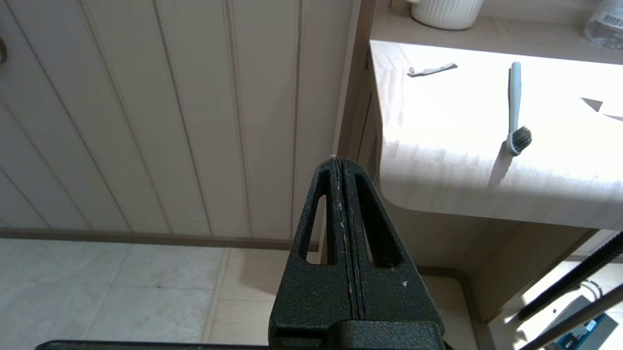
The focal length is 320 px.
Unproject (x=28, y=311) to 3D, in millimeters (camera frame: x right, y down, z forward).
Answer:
(-875, 409, 969)

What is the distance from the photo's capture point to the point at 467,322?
1.027m

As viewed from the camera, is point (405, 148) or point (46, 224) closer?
point (405, 148)

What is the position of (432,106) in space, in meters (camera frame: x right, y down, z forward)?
(0.123, -0.074, 0.323)

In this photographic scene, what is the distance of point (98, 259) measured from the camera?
1076mm

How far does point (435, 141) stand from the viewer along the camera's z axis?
0.304 meters

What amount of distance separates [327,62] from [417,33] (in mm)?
223

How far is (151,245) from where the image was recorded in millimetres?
1111

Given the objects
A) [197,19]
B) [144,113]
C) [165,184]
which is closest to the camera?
[197,19]

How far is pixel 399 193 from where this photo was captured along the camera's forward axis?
325mm

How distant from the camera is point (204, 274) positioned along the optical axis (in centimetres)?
104.5

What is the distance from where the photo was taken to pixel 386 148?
30.2 cm

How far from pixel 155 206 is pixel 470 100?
3.127ft

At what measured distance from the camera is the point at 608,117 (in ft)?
1.055

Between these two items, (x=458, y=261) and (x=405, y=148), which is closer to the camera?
(x=405, y=148)

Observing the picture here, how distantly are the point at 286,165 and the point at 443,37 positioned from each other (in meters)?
0.502

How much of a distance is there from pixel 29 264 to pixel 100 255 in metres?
0.228

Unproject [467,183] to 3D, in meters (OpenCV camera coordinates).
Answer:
(0.151, 0.005, 0.308)

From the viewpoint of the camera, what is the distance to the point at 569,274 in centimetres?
87.1

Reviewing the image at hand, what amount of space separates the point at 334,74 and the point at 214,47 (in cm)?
23.7

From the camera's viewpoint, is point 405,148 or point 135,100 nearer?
point 405,148

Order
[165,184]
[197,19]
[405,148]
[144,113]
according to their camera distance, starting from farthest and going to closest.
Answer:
[165,184] → [144,113] → [197,19] → [405,148]

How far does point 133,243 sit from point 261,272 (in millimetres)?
474
